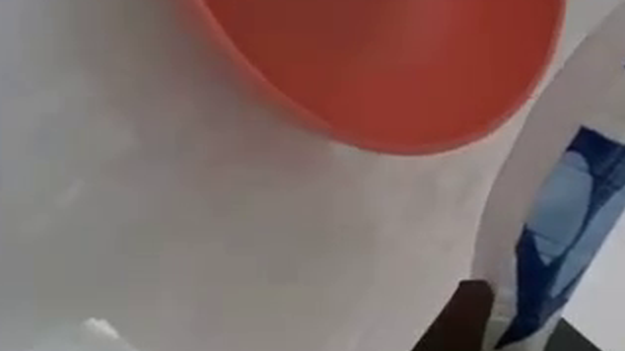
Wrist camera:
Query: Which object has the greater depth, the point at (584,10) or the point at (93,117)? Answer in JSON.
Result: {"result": "point at (584,10)"}
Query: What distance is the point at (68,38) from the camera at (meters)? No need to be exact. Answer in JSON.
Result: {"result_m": 0.25}
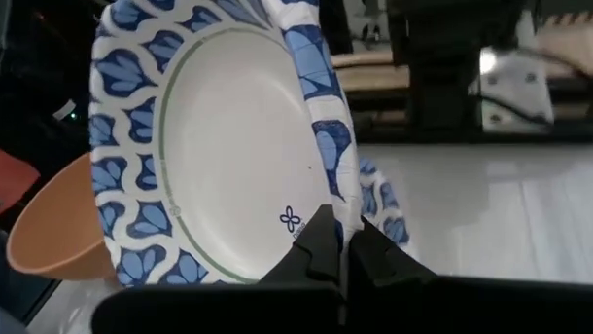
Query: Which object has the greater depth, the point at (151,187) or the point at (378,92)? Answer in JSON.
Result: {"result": "point at (378,92)"}
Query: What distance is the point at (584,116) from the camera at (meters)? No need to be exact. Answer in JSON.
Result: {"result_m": 0.24}
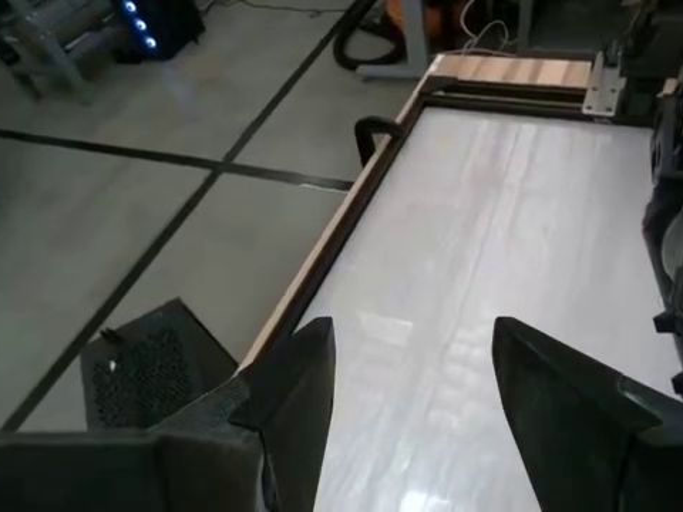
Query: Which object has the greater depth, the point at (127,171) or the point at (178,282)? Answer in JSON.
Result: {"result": "point at (127,171)"}
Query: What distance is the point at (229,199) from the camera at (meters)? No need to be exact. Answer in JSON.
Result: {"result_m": 2.18}
